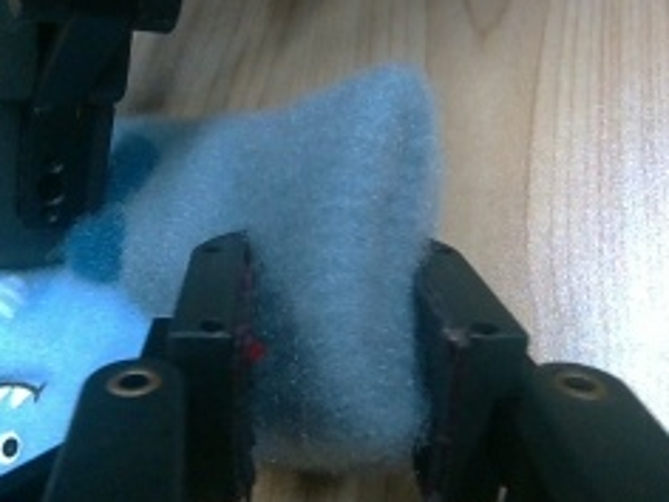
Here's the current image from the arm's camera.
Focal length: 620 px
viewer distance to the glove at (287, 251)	89 mm
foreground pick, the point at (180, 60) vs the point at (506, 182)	the point at (506, 182)
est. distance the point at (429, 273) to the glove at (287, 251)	20 mm
